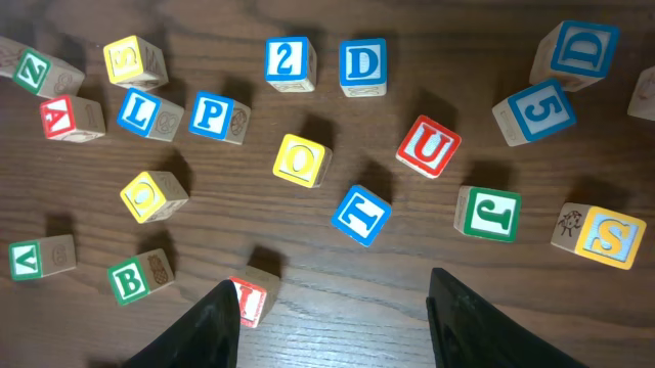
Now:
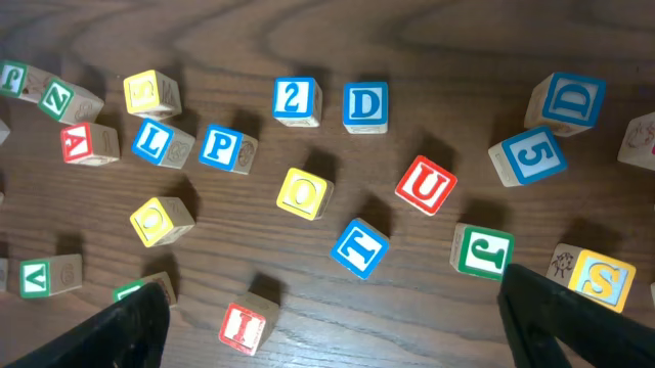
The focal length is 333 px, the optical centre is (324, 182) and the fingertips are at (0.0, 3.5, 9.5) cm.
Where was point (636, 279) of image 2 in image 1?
[645, 235]
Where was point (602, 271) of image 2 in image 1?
[611, 227]
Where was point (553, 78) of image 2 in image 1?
[562, 27]
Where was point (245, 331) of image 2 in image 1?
[246, 305]
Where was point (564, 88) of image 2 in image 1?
[574, 37]
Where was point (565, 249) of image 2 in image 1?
[573, 208]
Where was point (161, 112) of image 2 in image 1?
[146, 82]
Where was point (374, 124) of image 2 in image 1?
[372, 84]
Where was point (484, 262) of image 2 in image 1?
[490, 223]
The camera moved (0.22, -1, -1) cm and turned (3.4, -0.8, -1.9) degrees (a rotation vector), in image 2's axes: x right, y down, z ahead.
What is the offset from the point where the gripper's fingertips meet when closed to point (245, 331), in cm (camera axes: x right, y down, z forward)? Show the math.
In image 1: (246, 305)
Lens distortion: small
With the camera's turn undone = (246, 305) rotated by (-3.4, 0.8, 1.9) degrees = (245, 325)
Disparity in y = 325 - 331 = -6 px, too small to triangulate
Estimated depth ~ 23.4 cm
Right of the camera = (x - centre x) * depth / focal length = (245 - 324) * 23.4 / 333 = -5.6 cm
Down from the camera = (y - centre y) * depth / focal length = (331 - 182) * 23.4 / 333 = 10.5 cm
Offset = (right, down, depth) - fingertips = (-5.6, 10.5, 23.4) - (0.0, 3.5, 9.5) = (-5.6, 7.0, 13.9) cm
Is that point where the fingertips would close? no
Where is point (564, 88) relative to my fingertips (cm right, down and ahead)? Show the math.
In image 1: (574, 37)
Lens distortion: small
With the camera's turn undone = (574, 37) rotated by (-3.4, 0.8, 1.9) degrees = (580, 67)
Disparity in y = 67 - 88 = -21 px
Pixels from centre = 67 - 182 = -115 px
Depth = (focal length * move down - pixels from centre * move ahead) / disparity = (333 * (-1) - (-115) * (-1)) / (-21) = (-333 - 115) / (-21) = -448 / (-21) = 21.3 cm
Right of the camera ~ 15.6 cm
Down from the camera ~ -6.1 cm
Offset = (right, down, depth) - fingertips = (15.6, -6.1, 21.3) - (0.0, 3.5, 9.5) = (15.6, -9.6, 11.8) cm
Is that point where the fingertips would close? no
